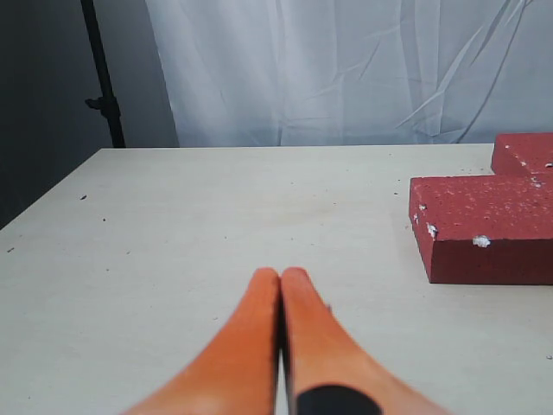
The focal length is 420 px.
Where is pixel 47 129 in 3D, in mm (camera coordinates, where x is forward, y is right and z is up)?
(827, -438, 113)

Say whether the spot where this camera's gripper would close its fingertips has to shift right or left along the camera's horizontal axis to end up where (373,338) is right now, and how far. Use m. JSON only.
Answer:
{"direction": "right", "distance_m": 0.078}

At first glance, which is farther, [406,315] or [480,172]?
[480,172]

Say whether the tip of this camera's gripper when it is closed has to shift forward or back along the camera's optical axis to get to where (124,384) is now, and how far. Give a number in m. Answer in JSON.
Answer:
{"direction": "forward", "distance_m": 0.207}

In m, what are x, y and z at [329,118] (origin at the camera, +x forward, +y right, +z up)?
(0.707, 0.090, 0.115)

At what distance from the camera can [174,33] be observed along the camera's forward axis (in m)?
0.691

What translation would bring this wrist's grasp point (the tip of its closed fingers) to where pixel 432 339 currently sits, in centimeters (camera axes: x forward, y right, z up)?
(22.3, 12.4, -8.9)

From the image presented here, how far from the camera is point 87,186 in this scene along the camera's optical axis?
0.628 metres

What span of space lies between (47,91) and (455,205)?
73.1 cm

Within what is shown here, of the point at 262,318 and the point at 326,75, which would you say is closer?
the point at 262,318

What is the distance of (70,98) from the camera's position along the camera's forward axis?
799mm

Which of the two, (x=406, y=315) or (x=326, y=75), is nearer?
(x=406, y=315)

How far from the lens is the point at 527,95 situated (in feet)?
2.130

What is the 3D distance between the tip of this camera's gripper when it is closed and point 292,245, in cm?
34.6

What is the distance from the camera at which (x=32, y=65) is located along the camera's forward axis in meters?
0.771

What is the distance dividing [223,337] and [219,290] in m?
0.340

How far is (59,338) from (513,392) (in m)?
0.361

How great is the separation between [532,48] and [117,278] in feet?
2.069

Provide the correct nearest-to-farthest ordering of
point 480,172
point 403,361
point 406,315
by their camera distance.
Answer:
1. point 403,361
2. point 406,315
3. point 480,172

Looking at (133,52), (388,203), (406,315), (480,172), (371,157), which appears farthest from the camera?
(133,52)

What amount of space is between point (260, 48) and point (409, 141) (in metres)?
0.286

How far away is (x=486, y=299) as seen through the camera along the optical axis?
37.7 centimetres

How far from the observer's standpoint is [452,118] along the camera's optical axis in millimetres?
679

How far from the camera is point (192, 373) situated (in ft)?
0.228

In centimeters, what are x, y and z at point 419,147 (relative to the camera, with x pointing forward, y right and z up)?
(67.1, 22.6, 6.4)

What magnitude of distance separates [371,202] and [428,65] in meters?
0.255

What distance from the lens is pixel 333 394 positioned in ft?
0.204
